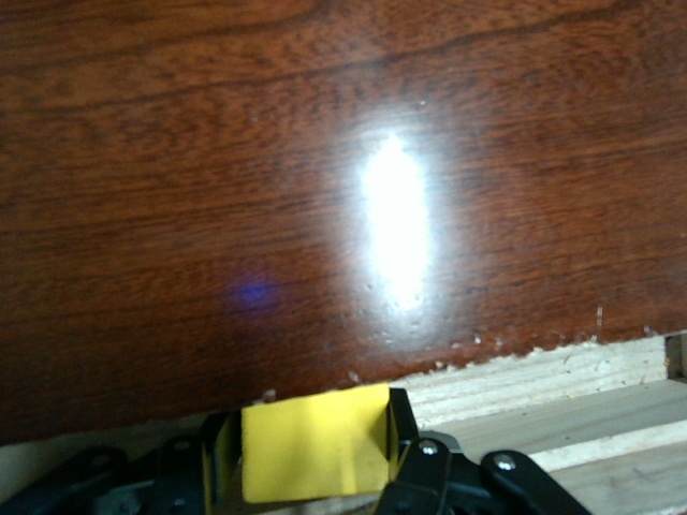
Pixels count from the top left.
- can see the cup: No
- the point at (430, 282) camera range (metres): 0.10
- est. distance the point at (257, 282) to the point at (512, 122) (metres): 0.08
- the yellow block distance from lens (metres): 0.14
